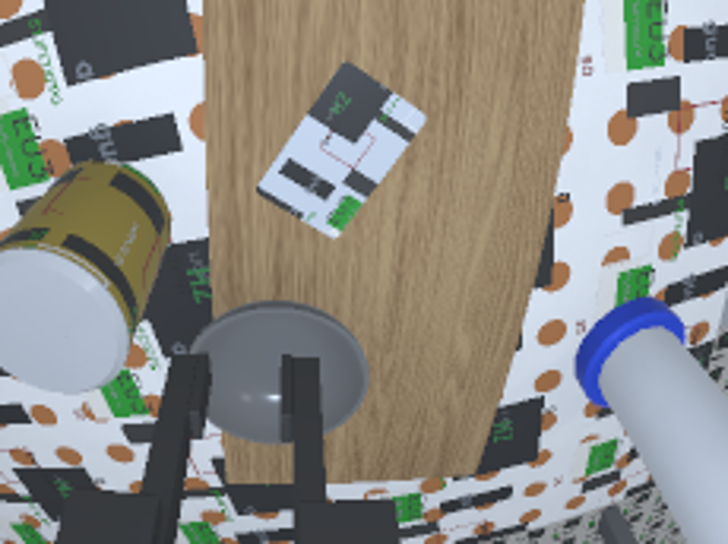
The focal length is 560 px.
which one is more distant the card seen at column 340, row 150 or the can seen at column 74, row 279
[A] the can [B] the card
B
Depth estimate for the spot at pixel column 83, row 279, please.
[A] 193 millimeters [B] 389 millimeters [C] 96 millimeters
A
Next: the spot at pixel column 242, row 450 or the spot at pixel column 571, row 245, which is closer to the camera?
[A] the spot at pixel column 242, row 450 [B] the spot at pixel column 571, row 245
B
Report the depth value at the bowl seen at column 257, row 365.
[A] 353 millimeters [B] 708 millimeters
A
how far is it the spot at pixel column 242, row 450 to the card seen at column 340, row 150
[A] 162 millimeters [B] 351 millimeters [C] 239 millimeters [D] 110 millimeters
C
